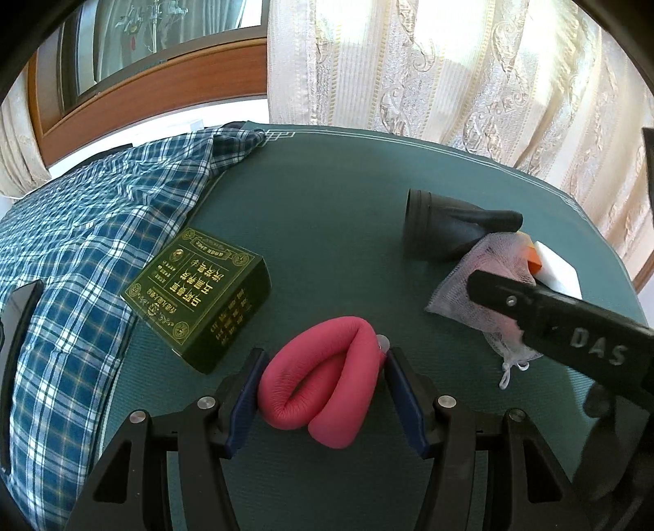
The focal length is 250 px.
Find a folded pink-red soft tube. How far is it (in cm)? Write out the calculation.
Pixel: (323, 388)
Edge pixels: (273, 356), (373, 393)
Size in pixels = √((373 − 273)² + (393 − 356)²) = 107 px
Physical size ≈ 4.3 cm
Depth = focal length × physical size ÷ size in pixels = 250 × 4.3 ÷ 107 = 10.0 cm
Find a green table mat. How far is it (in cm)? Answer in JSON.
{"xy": [319, 213], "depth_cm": 21.2}
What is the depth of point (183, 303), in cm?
10.9
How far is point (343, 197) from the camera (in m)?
0.231
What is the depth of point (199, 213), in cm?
20.7
